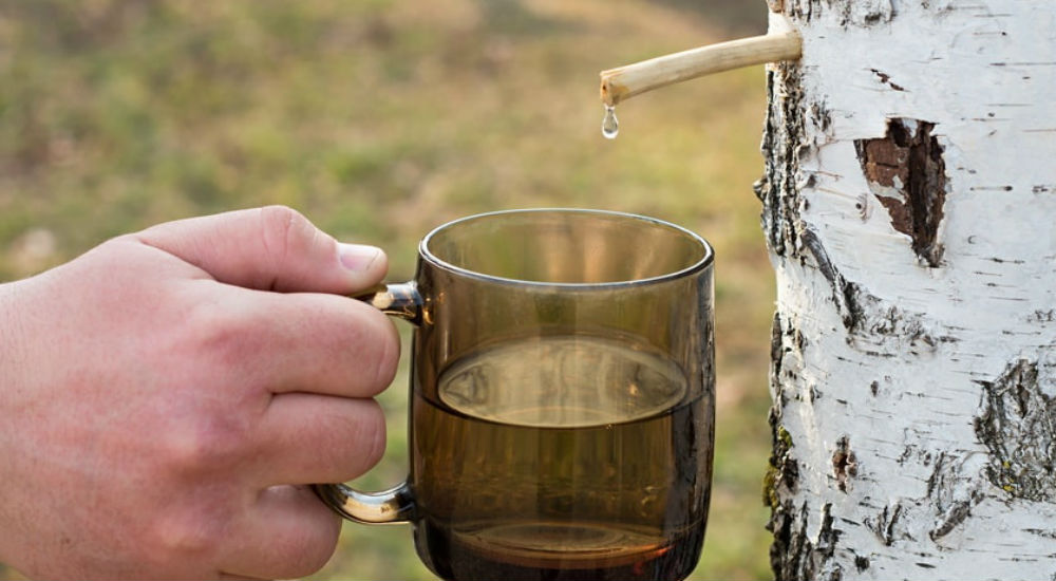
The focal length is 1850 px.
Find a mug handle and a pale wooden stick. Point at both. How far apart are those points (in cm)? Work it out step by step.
Mug handle: at (400, 492), depth ≈ 51.4 cm
Pale wooden stick: at (702, 61), depth ≈ 50.0 cm
Difference across the image ≈ 14.4 cm
Depth difference = 51.4 - 50.0 = 1.4 cm
Straight-line distance = √(difference across the image² + depth difference²) = √(14.4² + 1.4²) = 14.5 cm
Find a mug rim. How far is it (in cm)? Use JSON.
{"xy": [568, 286], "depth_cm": 47.3}
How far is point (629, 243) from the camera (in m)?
0.527
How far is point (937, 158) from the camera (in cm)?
48.6
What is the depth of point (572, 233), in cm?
53.2
